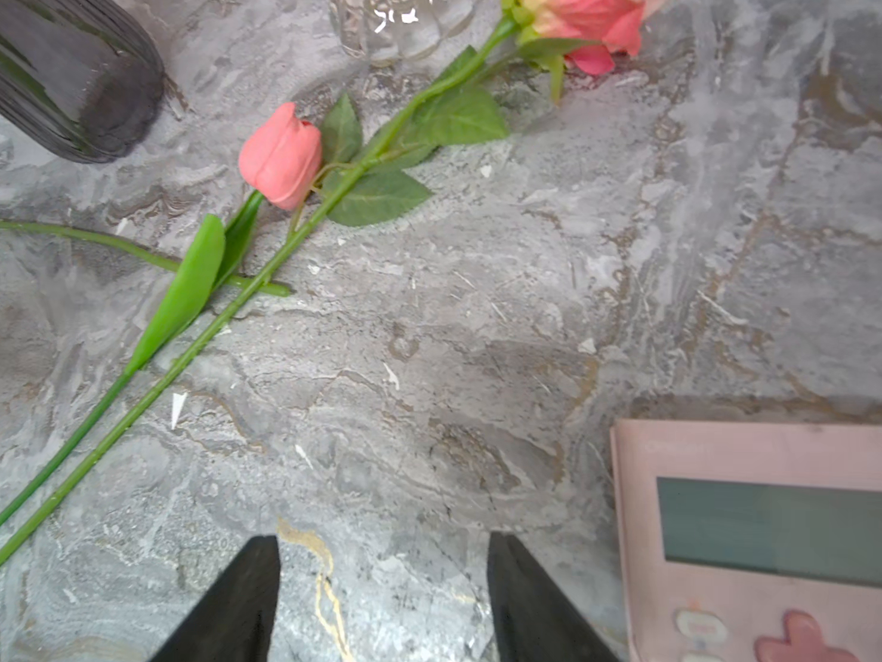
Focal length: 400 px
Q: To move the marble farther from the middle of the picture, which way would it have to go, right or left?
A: Right.
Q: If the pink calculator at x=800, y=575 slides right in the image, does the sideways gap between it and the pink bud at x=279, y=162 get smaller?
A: No.
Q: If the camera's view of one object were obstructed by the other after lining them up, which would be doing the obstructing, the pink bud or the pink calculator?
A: The pink calculator.
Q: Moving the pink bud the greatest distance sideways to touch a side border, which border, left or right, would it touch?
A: Right.
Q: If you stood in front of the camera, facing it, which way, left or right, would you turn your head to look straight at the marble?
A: Left.
